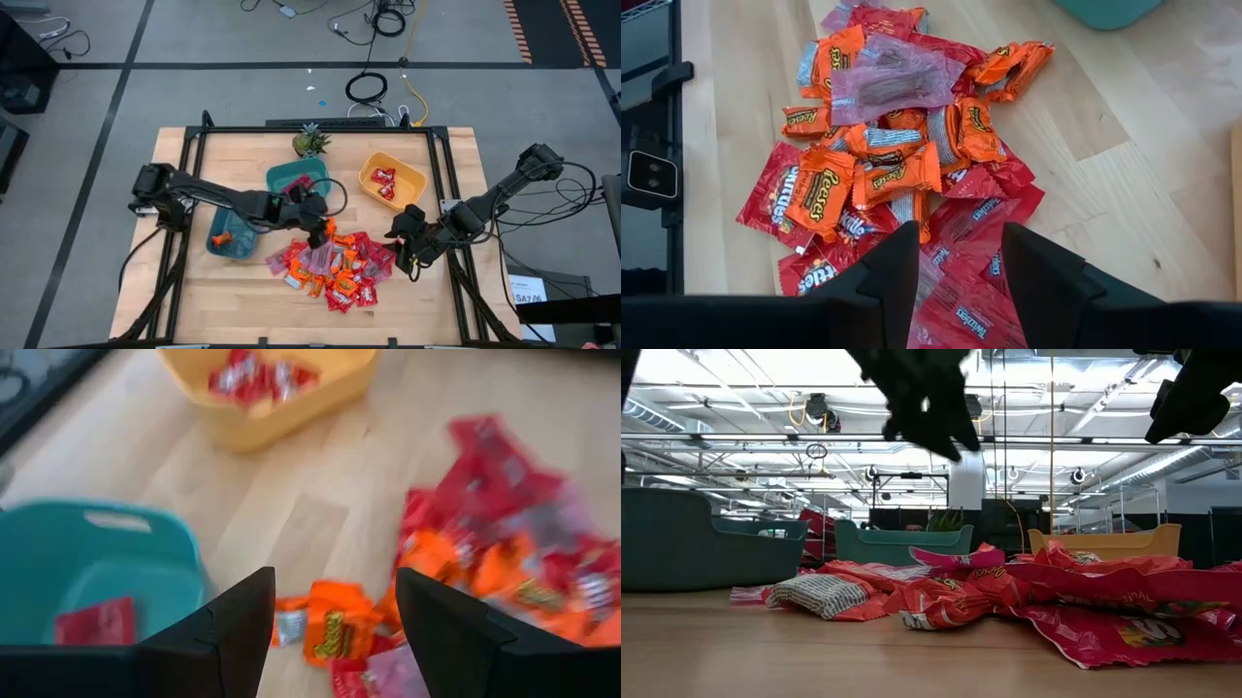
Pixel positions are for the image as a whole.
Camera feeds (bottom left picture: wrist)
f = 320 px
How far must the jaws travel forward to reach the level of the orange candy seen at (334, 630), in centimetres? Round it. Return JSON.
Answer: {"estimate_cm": 8}
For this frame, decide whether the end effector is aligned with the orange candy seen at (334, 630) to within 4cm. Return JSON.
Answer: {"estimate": false}
